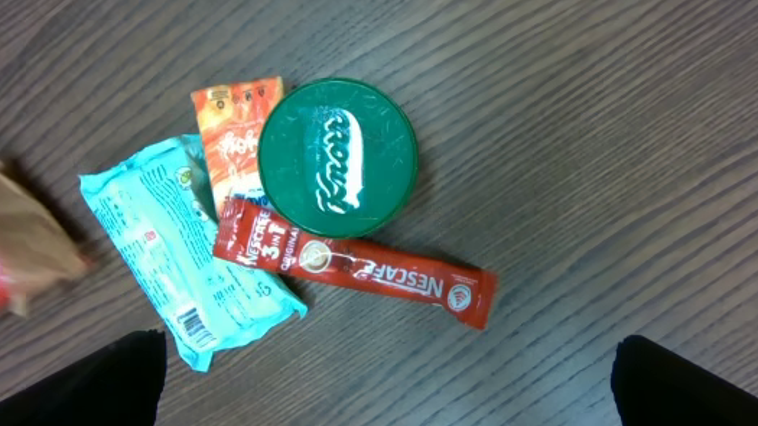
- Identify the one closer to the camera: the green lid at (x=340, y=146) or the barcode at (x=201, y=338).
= green lid
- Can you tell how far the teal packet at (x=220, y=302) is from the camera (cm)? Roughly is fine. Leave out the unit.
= 26
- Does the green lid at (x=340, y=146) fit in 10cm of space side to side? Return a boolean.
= true
